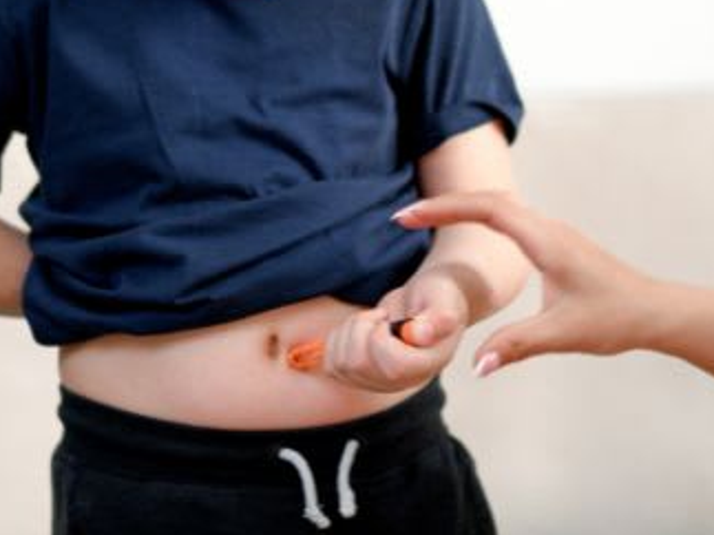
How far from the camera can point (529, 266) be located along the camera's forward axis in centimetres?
126

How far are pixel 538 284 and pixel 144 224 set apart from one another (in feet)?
3.04

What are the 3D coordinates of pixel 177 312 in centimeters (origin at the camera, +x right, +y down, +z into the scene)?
(-11, 3, 117)

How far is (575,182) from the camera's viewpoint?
2083 millimetres

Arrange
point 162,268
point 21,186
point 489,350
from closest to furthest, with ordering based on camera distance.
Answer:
1. point 489,350
2. point 162,268
3. point 21,186

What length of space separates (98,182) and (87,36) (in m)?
0.09

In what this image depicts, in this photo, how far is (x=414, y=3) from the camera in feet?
4.02

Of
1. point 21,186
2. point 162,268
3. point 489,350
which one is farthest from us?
point 21,186

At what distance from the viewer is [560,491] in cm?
208

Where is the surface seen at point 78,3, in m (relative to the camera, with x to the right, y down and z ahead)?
(-0.17, -0.16, 1.18)

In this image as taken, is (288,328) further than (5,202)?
No

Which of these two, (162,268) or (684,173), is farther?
(684,173)

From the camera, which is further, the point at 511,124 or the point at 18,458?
the point at 18,458

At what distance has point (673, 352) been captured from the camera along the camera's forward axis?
1.11 m

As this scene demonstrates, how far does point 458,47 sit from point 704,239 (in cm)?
94

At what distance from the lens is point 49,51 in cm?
118

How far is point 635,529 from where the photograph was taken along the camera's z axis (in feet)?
6.87

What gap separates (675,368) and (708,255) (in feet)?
0.42

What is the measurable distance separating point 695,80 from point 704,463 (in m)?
0.48

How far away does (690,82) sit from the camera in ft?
7.55

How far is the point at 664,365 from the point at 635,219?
0.53ft

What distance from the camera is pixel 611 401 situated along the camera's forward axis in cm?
209

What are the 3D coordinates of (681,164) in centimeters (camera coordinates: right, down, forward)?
(36, -11, 212)
